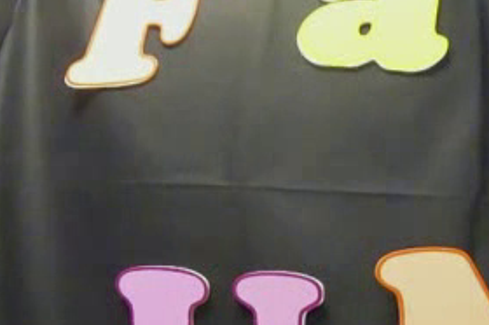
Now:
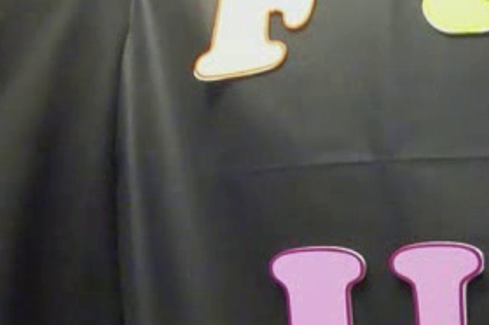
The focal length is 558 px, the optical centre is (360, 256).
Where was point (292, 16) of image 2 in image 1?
[169, 31]
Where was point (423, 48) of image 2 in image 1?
[291, 77]
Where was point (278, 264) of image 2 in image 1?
[124, 280]
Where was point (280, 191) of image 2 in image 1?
[133, 207]
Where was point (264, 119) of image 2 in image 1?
[126, 133]
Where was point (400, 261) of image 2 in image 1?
[243, 287]
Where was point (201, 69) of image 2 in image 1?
[72, 75]
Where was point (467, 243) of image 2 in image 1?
[308, 275]
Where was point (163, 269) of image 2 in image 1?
[11, 276]
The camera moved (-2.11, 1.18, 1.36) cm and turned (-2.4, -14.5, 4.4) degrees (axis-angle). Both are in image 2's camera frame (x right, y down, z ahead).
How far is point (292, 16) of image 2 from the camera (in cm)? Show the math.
Same point in image 1: (169, 31)
Lens distortion: too large to triangulate
Depth by eye: about 80.4 cm
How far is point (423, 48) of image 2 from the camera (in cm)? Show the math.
Same point in image 1: (291, 77)
Lens distortion: too large to triangulate
Depth by eye: about 73.8 cm
